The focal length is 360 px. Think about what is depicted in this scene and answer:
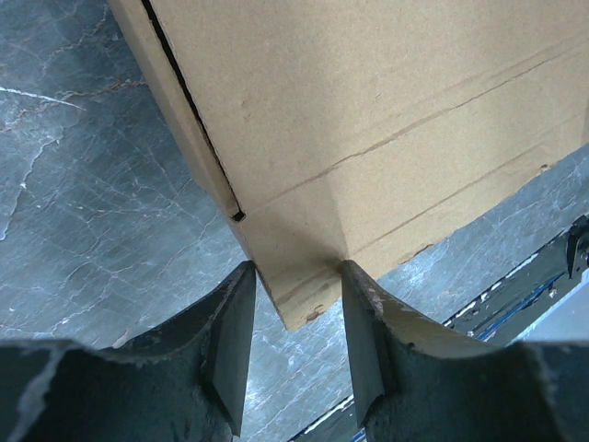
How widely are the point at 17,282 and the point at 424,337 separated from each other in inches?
6.72

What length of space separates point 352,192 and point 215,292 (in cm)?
6.0

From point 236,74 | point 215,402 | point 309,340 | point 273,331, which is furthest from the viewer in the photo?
point 309,340

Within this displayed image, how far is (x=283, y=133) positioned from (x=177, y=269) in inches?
4.35

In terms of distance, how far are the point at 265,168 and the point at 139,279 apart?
0.353 ft

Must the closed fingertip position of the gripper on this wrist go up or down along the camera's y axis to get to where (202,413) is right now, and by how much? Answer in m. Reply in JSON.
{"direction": "down", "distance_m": 0.018}

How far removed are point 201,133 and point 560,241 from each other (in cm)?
42.1

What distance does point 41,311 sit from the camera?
16.5 cm

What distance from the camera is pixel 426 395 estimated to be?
54 millimetres

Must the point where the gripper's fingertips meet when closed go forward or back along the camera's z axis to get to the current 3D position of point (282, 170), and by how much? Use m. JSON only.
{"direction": "back", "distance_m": 0.033}

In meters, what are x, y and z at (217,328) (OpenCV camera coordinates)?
(-0.019, 0.025, 0.082)

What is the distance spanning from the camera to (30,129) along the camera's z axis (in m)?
0.136

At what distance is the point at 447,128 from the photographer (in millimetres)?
142

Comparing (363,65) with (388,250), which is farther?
(388,250)

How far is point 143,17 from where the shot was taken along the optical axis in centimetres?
8.8

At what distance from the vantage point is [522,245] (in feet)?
1.150

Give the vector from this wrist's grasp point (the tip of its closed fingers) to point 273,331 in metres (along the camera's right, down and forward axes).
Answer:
(-0.015, 0.055, 0.090)

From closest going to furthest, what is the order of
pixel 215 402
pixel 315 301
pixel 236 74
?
pixel 215 402 → pixel 236 74 → pixel 315 301

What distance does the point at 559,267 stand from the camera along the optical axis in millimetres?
404

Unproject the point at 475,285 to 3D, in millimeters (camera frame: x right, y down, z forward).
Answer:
(166, 62, 339)

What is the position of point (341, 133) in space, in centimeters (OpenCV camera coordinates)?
(1.4, -3.0, 12.2)

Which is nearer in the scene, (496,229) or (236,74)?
(236,74)

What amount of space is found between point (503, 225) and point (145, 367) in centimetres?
34.2

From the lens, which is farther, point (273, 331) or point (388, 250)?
point (273, 331)

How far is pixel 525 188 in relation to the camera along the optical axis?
313 mm

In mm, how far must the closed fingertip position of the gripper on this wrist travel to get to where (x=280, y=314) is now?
20

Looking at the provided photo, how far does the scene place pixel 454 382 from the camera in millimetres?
45
